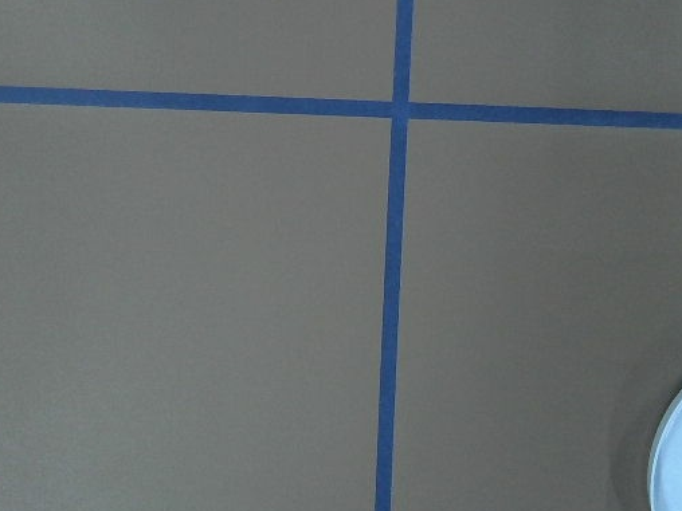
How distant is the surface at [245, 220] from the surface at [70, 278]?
4 inches

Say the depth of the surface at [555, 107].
15 inches

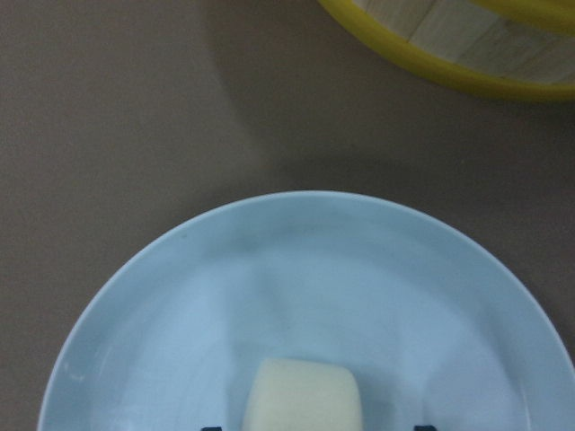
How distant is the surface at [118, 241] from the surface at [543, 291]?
6 inches

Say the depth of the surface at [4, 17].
6 inches

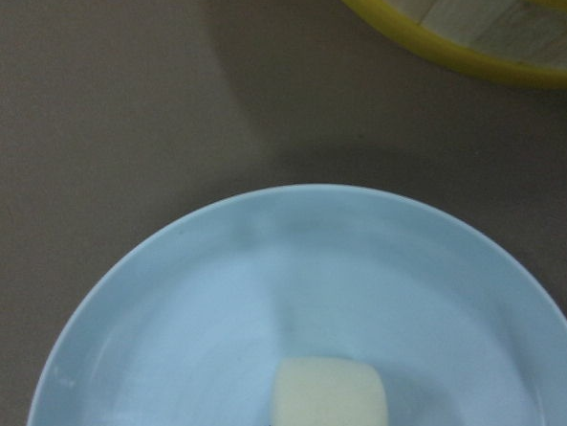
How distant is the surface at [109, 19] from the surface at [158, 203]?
3 inches

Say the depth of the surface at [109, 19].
6 inches

